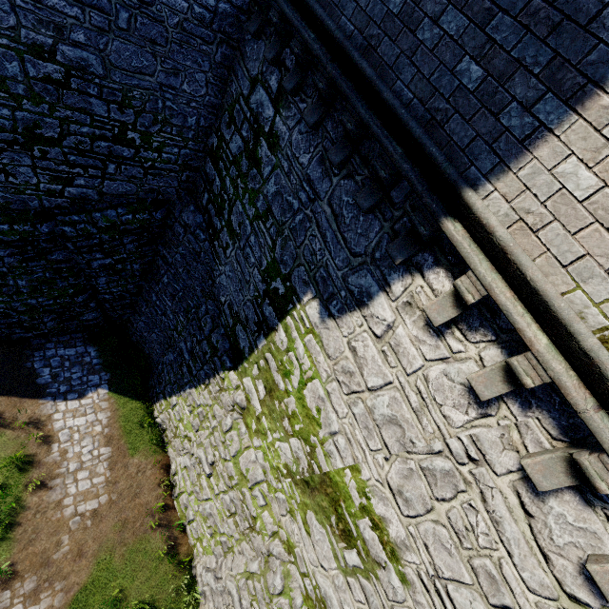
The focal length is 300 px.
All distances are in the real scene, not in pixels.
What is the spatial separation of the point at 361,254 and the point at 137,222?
27.0 feet

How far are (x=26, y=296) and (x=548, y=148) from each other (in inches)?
537

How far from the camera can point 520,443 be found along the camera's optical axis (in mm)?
3498

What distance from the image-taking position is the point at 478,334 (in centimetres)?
373

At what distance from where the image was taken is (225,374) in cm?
920

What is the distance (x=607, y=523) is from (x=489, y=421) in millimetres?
1253

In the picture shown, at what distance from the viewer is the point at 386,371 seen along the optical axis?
4.84 m

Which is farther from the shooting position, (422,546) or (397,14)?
(422,546)

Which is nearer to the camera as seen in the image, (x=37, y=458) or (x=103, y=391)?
(x=37, y=458)

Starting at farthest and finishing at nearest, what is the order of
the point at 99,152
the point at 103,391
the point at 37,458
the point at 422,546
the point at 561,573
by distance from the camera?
the point at 103,391, the point at 37,458, the point at 99,152, the point at 422,546, the point at 561,573

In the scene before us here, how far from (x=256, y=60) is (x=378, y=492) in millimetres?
9017

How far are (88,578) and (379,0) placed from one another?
15.0 metres

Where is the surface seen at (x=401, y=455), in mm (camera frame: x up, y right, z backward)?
(-2370, 1518, -4785)

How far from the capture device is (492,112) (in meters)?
2.95

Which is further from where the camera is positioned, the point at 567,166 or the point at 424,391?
the point at 424,391

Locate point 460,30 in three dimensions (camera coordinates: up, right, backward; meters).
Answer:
(2.78, 1.58, -3.10)

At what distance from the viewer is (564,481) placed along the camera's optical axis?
10.2 ft

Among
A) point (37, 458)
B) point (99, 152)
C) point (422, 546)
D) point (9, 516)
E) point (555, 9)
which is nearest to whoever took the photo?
point (555, 9)

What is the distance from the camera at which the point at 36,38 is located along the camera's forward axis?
578 centimetres

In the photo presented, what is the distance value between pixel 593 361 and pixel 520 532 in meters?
2.44

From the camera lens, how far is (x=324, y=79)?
4773mm

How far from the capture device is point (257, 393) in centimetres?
817

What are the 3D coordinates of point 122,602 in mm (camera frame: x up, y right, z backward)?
(-9001, -5498, -9188)
